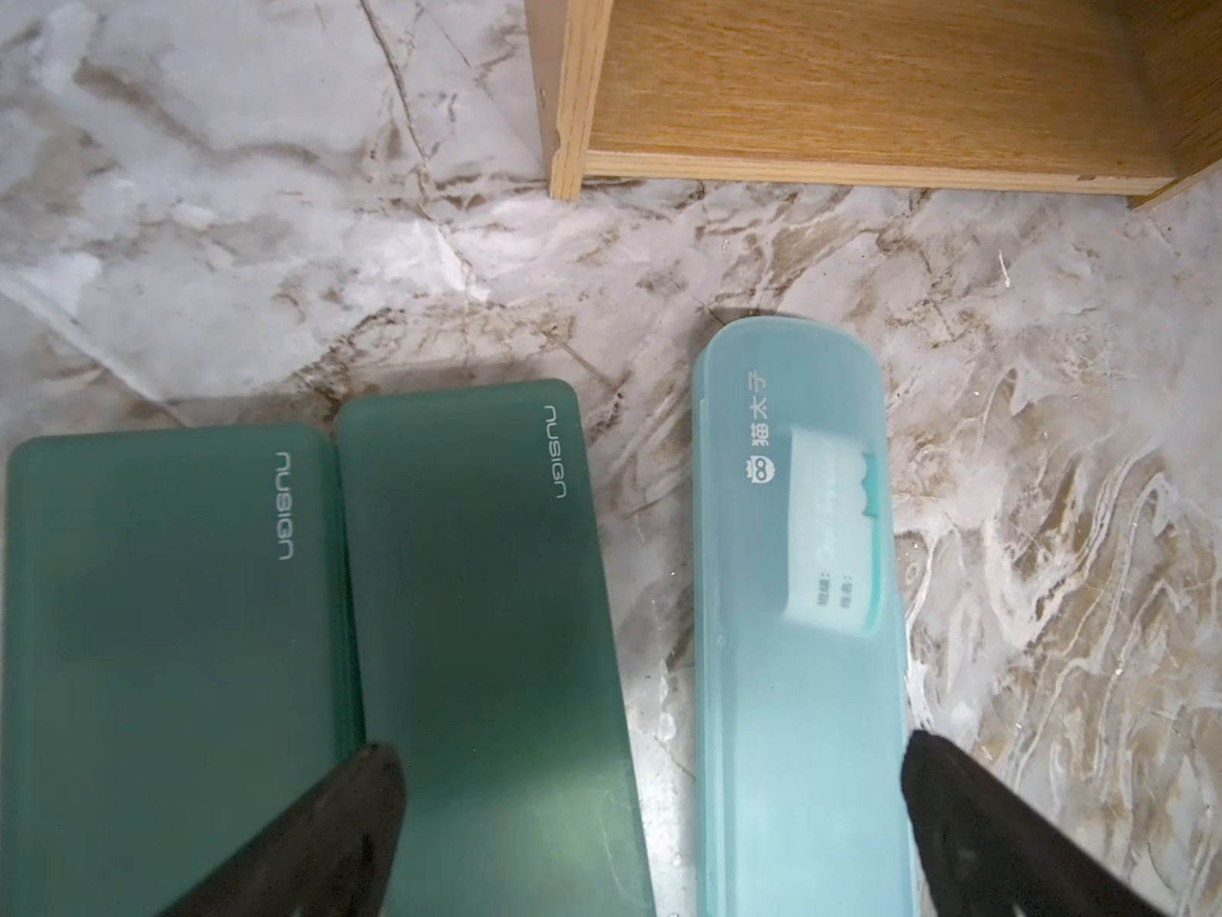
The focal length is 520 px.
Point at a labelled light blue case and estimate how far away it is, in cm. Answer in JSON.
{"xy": [804, 825], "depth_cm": 16.9}
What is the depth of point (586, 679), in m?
0.151
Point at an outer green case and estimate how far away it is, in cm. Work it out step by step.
Pixel: (473, 546)
Edge pixels: (361, 672), (613, 646)
Size in the image = √((613 - 361)² + (672 - 646)²) = 253 px
Real size ≈ 6.7 cm
Distance from the camera = focal length · real size / size in the image = 520 · 6.7 / 253 = 13.8 cm
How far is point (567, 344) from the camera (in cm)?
19.0
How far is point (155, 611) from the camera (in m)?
0.126
